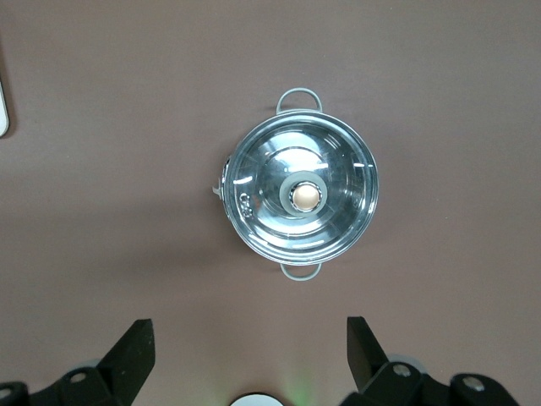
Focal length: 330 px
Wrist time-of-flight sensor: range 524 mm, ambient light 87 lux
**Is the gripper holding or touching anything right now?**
No, the gripper's jaws are open and not touching anything.

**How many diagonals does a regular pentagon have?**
A regular pentagon has five diagonals.

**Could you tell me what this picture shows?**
It shows a shiny pot with a clear lid and two loop handles on a plain brownish-grey surface, seen from above between two black gripper fingers.

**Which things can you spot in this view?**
I can see a silver pot with a clear lid, two black gripper fingers, a white object cut off at the left edge and a white rounded object at the bottom edge.

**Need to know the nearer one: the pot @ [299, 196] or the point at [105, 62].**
The pot @ [299, 196]

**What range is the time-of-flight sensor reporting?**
524 mm

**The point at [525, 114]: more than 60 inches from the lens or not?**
No

